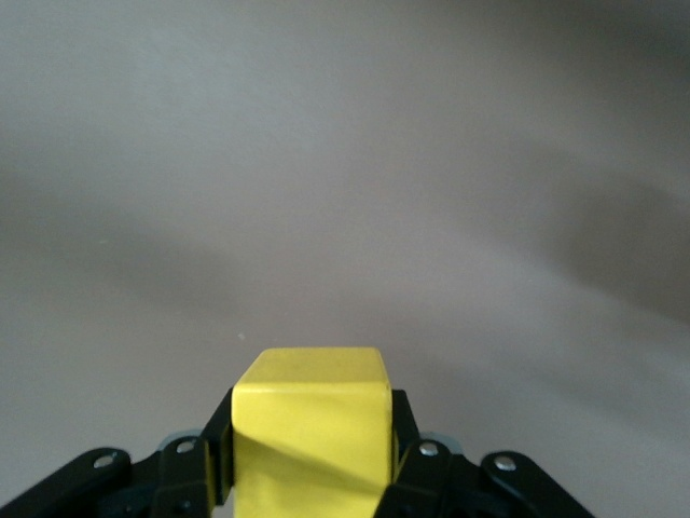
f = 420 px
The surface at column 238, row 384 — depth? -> That's 13.4 cm.
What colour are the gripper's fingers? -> Black
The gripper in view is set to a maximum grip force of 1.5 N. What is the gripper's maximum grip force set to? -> 1.5 N
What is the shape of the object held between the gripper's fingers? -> It is a blocky shape with flat faces and slightly rounded edges.
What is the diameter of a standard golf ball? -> About 43 mm
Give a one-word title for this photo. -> Gripping
